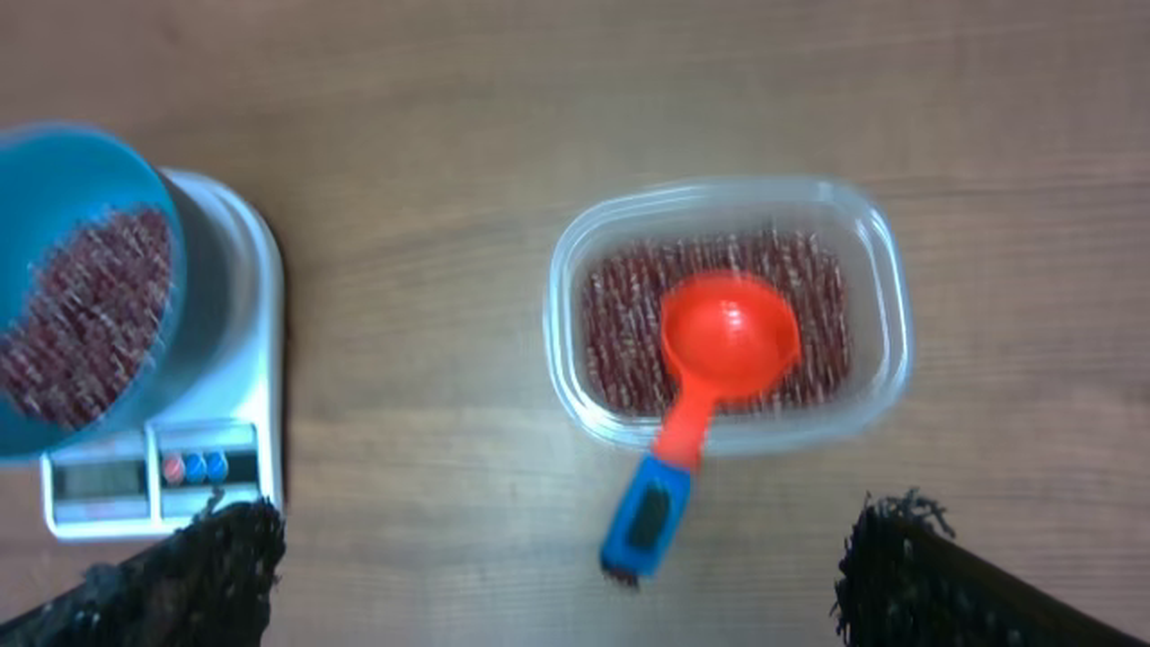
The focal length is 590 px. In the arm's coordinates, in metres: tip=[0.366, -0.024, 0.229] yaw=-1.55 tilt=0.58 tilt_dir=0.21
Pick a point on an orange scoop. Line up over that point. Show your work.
Orange scoop: at (728, 317)
Going straight down, the gripper lands at: (619, 452)
Error right in the picture ≈ 0.054 m
Error up in the picture ≈ 0.066 m
Picture right, in the arm's axes = (cos(yaw), sin(yaw)) = (cos(-1.55), sin(-1.55)) = (0.021, -1.000)
Picture up, in the arm's axes = (-sin(yaw), cos(yaw)) = (1.000, 0.021)
Move = error right × picture right + error up × picture up = 0.054 × (0.021, -1.000) + 0.066 × (1.000, 0.021) = (0.067, -0.053) m
Goal = tip + move = (0.366, -0.024) + (0.067, -0.053) = (0.433, -0.077) m
Distance to move = √(0.067² + (-0.053)²) = 0.085 m
Lined up before the move (within 0.02 m)? 0.085 ≥ 0.02, so no
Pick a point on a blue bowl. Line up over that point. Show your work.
Blue bowl: at (74, 173)
Going straight down, the gripper lands at: (619, 452)
Error right in the picture ≈ -0.305 m
Error up in the picture ≈ 0.147 m
Picture right, in the arm's axes = (cos(yaw), sin(yaw)) = (cos(-1.55), sin(-1.55)) = (0.021, -1.000)
Picture up, in the arm's axes = (-sin(yaw), cos(yaw)) = (1.000, 0.021)
Move = error right × picture right + error up × picture up = -0.305 × (0.021, -1.000) + 0.147 × (1.000, 0.021) = (0.141, 0.308) m
Goal = tip + move = (0.366, -0.024) + (0.141, 0.308) = (0.507, 0.284) m
Distance to move = √(0.141² + 0.308²) = 0.339 m
Lined up before the move (within 0.02 m)? 0.339 ≥ 0.02, so no
